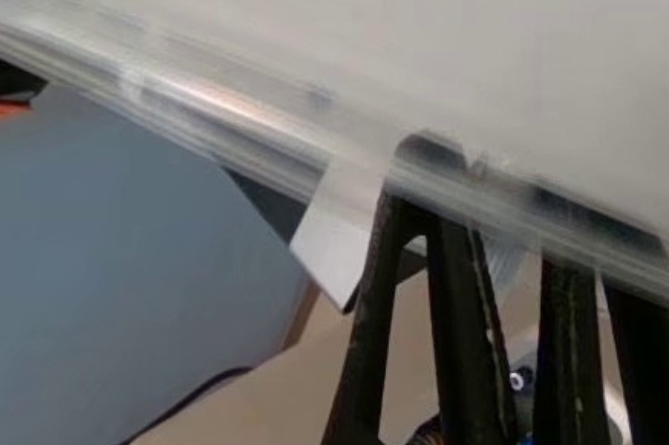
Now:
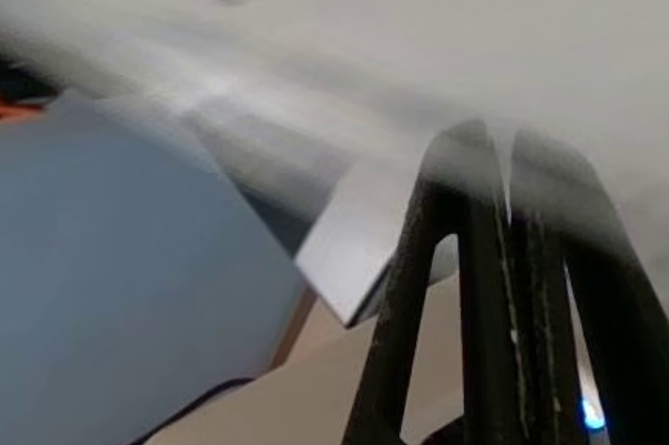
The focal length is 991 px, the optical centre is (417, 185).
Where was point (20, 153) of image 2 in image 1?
[18, 147]
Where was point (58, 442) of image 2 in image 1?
[73, 432]
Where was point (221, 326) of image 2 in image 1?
[229, 311]
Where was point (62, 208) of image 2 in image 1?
[63, 200]
